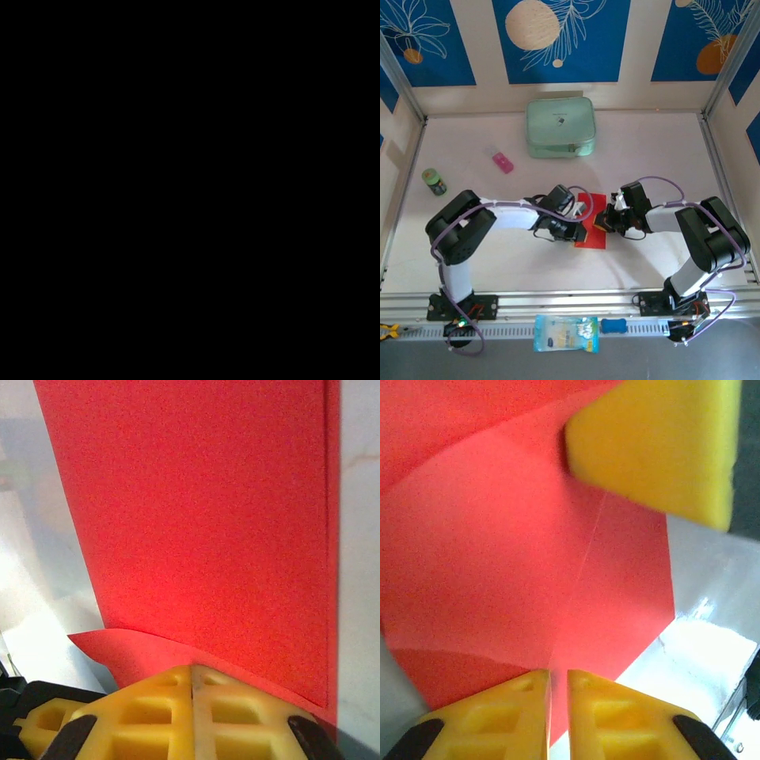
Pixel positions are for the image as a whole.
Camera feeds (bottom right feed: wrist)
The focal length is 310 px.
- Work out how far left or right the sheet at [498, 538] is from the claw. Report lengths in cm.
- left by 1.4 centimetres
